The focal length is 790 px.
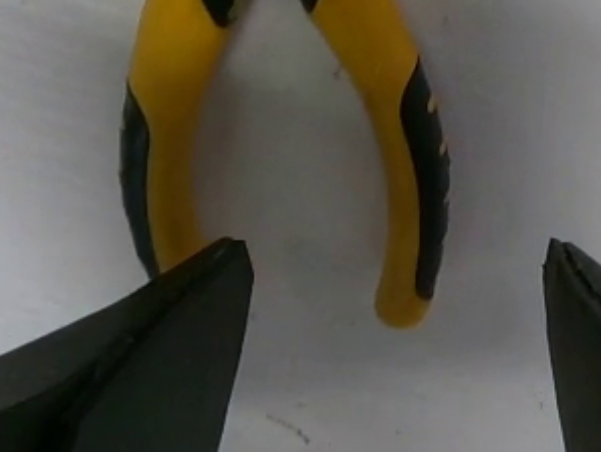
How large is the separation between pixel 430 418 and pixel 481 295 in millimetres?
44

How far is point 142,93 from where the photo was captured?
13.9cm

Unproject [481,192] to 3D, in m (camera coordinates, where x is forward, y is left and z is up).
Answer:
(0.164, -0.038, 0.007)

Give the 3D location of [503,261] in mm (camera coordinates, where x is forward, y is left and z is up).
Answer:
(175, -46, -8)

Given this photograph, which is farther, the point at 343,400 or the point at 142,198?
the point at 343,400

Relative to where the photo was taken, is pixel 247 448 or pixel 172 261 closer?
pixel 172 261

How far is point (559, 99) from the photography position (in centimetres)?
15.0

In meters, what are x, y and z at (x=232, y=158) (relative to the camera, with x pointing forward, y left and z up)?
(0.161, 0.013, 0.014)

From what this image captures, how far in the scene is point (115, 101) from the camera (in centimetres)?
15.4

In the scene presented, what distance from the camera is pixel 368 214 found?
168 millimetres

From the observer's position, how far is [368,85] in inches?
5.44

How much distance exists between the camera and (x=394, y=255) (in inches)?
6.35

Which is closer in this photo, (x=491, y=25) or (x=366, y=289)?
(x=491, y=25)

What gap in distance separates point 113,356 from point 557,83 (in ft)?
0.321

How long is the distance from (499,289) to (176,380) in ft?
0.302

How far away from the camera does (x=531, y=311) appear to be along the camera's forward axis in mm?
185

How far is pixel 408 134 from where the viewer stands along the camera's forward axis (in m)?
0.141

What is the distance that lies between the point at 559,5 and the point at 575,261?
48 millimetres

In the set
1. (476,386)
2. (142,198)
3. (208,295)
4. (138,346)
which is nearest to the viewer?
(138,346)

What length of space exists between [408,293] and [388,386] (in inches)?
1.73

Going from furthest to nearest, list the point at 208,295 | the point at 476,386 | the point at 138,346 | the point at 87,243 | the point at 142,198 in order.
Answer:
the point at 476,386 → the point at 87,243 → the point at 142,198 → the point at 208,295 → the point at 138,346

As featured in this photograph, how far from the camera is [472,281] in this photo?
0.589 feet

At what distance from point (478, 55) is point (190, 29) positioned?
0.174 ft
